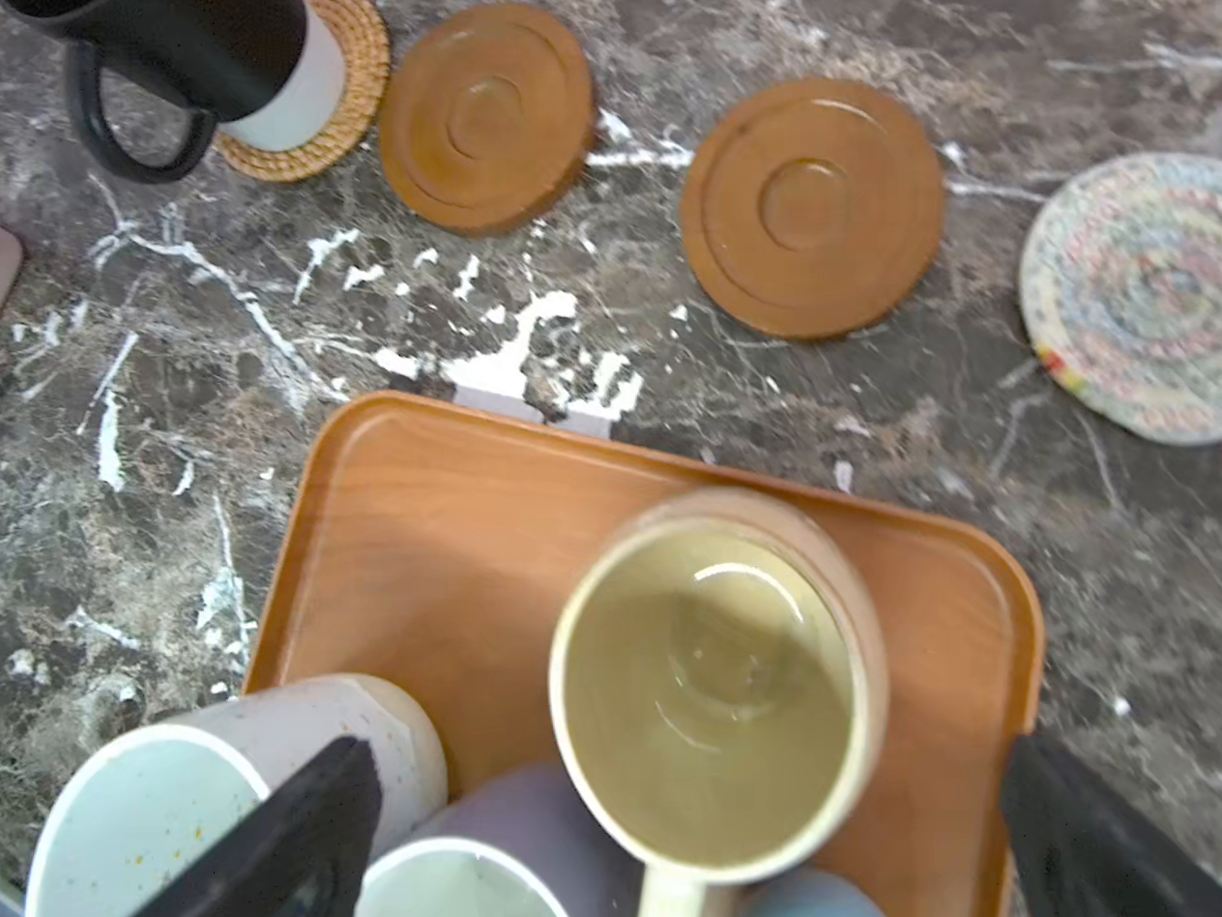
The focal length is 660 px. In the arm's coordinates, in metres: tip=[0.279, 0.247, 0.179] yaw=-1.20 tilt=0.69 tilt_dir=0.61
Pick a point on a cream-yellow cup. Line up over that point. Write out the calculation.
Cream-yellow cup: at (720, 687)
Where the gripper would land: (760, 628)
Gap right in the image: about -0.016 m
Gap up in the image: about -0.021 m
Image right, in the arm's axes = (cos(yaw), sin(yaw)) = (cos(-1.20), sin(-1.20)) = (0.362, -0.932)
Image up, in the arm's axes = (-sin(yaw), cos(yaw)) = (0.932, 0.362)
Move = gap right * image right + gap up * image up = -0.016 * (0.362, -0.932) + (-0.021) * (0.932, 0.362) = (-0.025, 0.007) m
Target = tip + move = (0.279, 0.247) + (-0.025, 0.007) = (0.254, 0.254) m
Distance to move = sqrt((-0.025)^2 + 0.007^2) = 0.026 m
Already lined up (within 0.02 m)? 0.026 >= 0.02, so no
